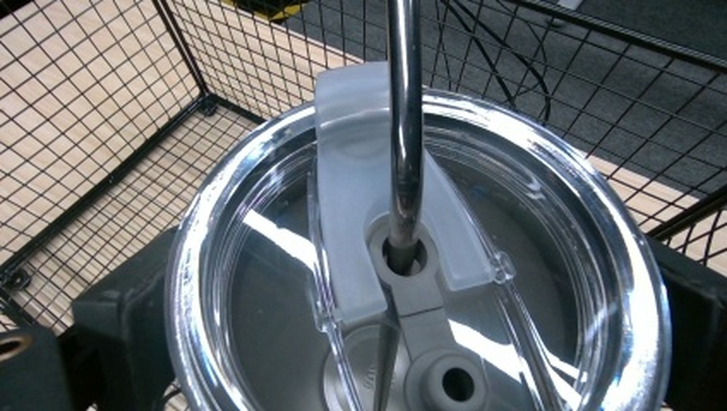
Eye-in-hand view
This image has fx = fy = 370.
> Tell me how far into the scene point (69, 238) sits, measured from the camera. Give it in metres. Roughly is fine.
0.26 metres
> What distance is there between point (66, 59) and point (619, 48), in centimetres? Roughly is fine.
157 centimetres
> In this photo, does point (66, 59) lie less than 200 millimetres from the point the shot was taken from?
No
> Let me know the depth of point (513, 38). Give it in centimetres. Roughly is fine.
132 centimetres
